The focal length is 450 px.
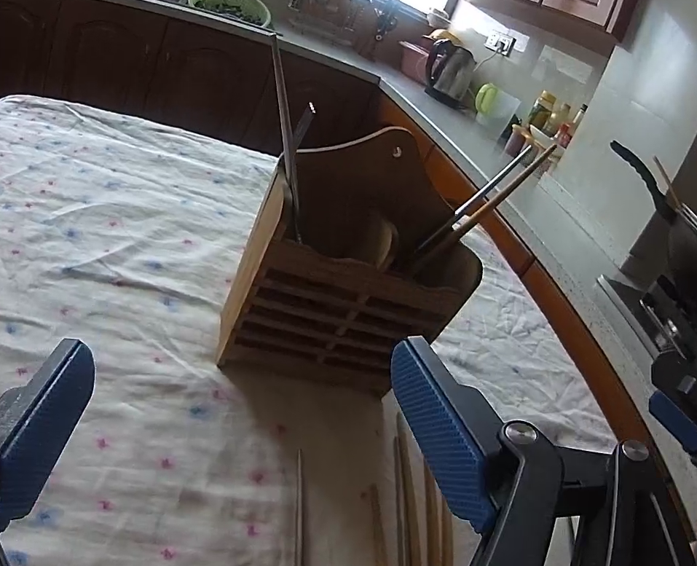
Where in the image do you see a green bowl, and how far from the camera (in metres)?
[230, 4], 1.390 metres

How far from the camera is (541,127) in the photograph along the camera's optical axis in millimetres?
1369

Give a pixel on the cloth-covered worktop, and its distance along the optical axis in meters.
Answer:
(28, 253), 0.282 meters

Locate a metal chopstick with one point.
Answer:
(286,140)

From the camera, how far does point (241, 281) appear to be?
0.996 ft

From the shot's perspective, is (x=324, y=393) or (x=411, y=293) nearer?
(x=411, y=293)

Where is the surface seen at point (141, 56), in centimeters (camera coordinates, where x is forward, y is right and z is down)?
(113.4, -60.6, -68.8)

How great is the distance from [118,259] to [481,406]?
0.32 metres

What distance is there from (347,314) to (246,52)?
1212mm

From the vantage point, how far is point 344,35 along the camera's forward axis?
1.61 metres

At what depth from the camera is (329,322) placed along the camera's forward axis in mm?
298

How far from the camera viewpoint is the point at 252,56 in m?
1.24

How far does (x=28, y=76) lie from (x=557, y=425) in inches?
62.25

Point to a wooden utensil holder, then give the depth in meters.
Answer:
(337, 286), 0.278 meters

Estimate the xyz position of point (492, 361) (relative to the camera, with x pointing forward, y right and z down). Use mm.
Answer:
(481, 163, 89)

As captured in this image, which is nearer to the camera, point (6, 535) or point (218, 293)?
point (6, 535)

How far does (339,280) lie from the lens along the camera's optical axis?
0.28 m

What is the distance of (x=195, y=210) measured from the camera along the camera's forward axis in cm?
43.3

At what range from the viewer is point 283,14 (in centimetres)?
157.2

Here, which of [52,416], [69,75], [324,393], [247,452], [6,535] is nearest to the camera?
[52,416]

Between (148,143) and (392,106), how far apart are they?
0.95m
